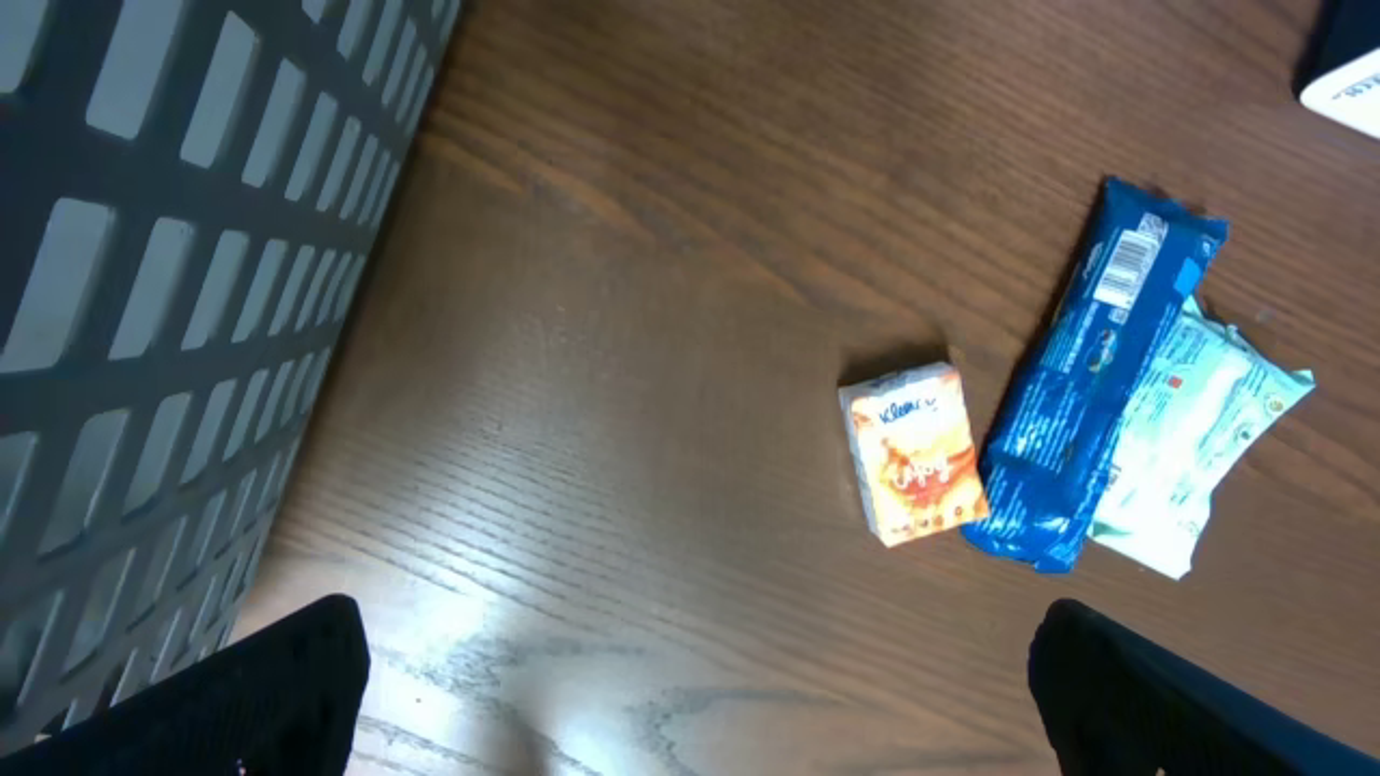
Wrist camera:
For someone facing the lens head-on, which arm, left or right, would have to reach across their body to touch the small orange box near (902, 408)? right
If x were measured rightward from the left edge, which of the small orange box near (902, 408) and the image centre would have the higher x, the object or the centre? the object
